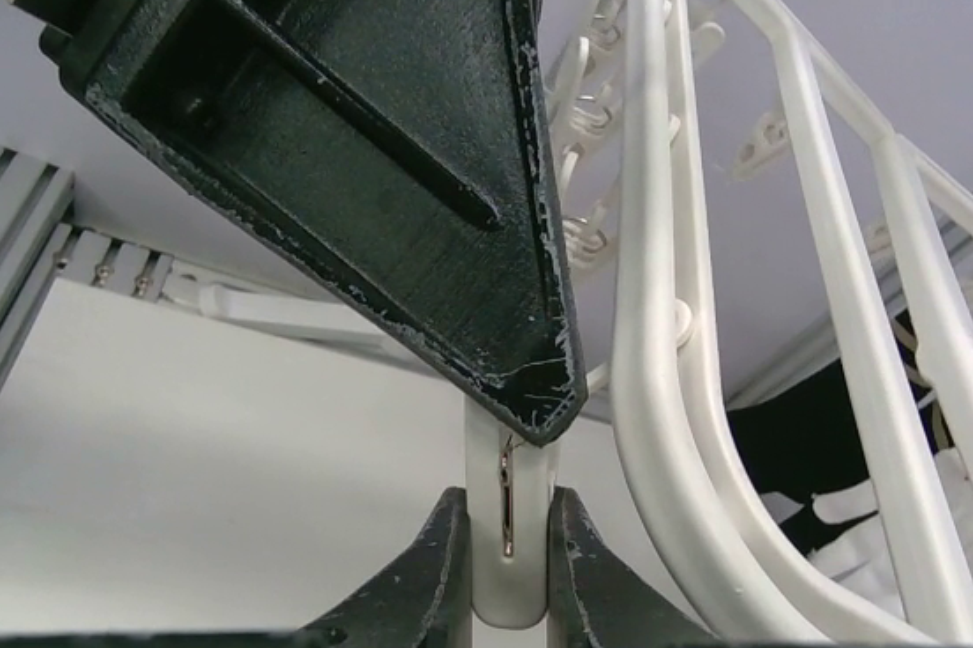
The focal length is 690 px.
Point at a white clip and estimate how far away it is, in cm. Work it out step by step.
Location: (510, 472)
Edges: (469, 513), (549, 513)
Span in the image = 549 − 469 = 80 px
Actual span ≈ 1.4 cm
Distance = focal length × actual span / span in the image = 690 × 1.4 / 80 = 12.1 cm
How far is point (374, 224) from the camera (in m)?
0.10
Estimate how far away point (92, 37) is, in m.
0.09
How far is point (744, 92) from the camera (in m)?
0.54
